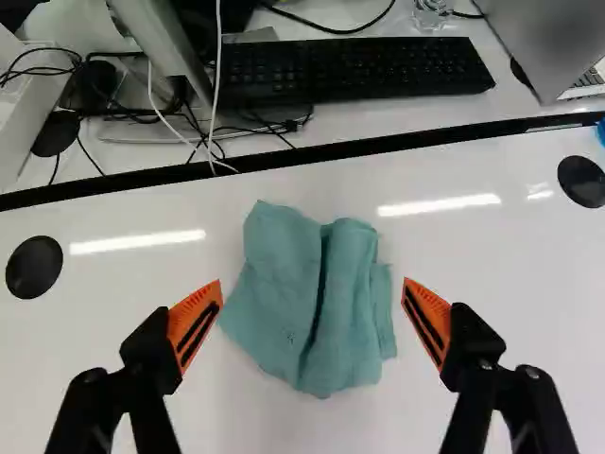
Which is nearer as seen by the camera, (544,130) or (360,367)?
(360,367)

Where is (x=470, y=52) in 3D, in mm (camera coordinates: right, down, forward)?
(269, -311, 372)

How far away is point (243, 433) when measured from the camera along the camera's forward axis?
25.5 cm

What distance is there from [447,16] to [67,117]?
2.291 feet

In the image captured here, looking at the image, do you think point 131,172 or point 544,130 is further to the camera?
point 544,130

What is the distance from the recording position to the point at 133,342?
10.2cm

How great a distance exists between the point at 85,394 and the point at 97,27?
484 mm

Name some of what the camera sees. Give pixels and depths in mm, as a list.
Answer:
- keyboard (349, 67): 352 mm
- green towel (318, 299): 272 mm

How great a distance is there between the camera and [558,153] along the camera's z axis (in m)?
0.352

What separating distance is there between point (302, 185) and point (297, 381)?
25.4cm

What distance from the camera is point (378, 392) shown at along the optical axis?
0.880ft

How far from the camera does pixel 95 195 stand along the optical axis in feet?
1.090

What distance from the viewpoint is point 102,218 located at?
321mm

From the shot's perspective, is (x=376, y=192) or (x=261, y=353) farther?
(x=376, y=192)

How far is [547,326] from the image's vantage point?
28.7 centimetres

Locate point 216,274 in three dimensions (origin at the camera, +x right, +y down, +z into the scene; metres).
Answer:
(-0.126, 0.052, 0.302)

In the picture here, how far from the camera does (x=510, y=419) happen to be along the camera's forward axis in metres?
0.101

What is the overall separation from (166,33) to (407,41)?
1.194ft
